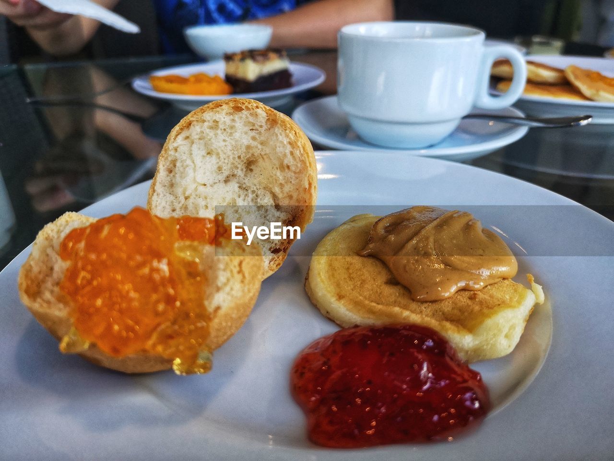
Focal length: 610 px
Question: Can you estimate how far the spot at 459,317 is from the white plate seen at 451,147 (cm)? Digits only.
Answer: 13.9

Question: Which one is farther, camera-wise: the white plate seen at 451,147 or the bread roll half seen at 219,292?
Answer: white plate

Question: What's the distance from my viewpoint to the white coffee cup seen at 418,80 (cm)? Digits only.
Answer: 32.8

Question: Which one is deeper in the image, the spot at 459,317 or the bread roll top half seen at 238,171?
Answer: bread roll top half seen at 238,171

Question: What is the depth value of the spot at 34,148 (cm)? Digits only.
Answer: 38.4

